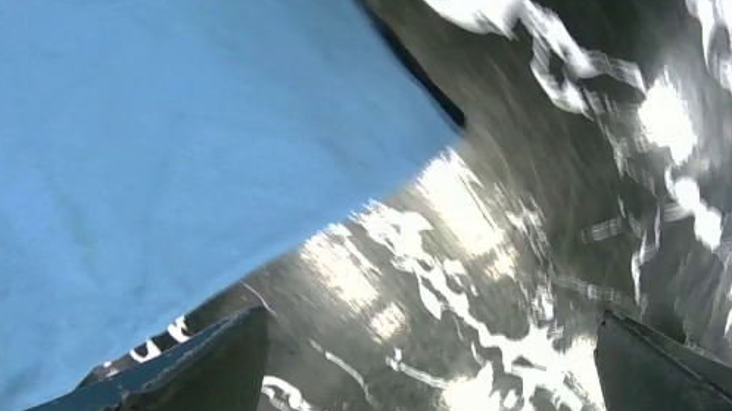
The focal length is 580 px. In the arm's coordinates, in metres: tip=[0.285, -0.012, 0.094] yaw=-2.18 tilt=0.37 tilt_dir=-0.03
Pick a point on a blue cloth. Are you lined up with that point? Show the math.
Blue cloth: pixel (181, 100)
Going straight down, the gripper lands at: (475, 184)
Gap right in the image ≈ -0.115 m
Gap up in the image ≈ 0.027 m
Image right, in the arm's axes = (cos(yaw), sin(yaw)) = (cos(-2.18), sin(-2.18)) = (-0.572, -0.820)
Image up, in the arm's axes = (-sin(yaw), cos(yaw)) = (0.820, -0.572)
Move = gap right × image right + gap up × image up = -0.115 × (-0.572, -0.820) + 0.027 × (0.820, -0.572) = (0.088, 0.079) m
Target = tip + move = (0.285, -0.012) + (0.088, 0.079) = (0.373, 0.067) m
Distance to move = √(0.088² + 0.079²) = 0.118 m
Lined up (within 0.02 m)? 0.118 ≥ 0.02, so no
